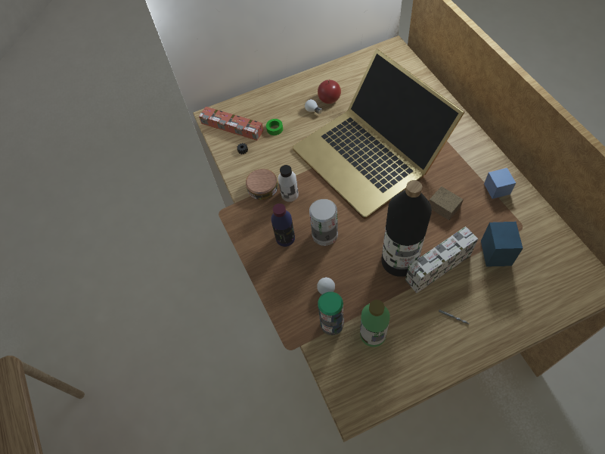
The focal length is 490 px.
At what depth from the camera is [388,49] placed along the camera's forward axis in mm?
1600

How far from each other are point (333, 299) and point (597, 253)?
71.2 centimetres

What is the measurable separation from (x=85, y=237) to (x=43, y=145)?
680 mm

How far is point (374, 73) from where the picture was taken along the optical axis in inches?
53.69

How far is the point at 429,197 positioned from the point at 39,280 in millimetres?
1751

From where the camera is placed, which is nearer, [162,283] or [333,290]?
[333,290]

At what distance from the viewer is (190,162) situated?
2.437 meters

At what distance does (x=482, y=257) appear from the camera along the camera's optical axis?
1.191m

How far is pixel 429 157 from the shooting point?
4.245ft

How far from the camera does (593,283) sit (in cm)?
113.6

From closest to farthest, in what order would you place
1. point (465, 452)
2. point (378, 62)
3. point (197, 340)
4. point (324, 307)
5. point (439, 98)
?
point (324, 307)
point (439, 98)
point (378, 62)
point (465, 452)
point (197, 340)

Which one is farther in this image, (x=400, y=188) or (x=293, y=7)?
(x=293, y=7)

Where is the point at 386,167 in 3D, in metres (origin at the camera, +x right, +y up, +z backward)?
(0.228, 0.162, -1.338)

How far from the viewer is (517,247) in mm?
1101

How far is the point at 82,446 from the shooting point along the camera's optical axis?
1.784m

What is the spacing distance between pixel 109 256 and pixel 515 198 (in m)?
1.702

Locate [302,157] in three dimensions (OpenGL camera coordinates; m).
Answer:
(0.001, 0.197, -1.381)
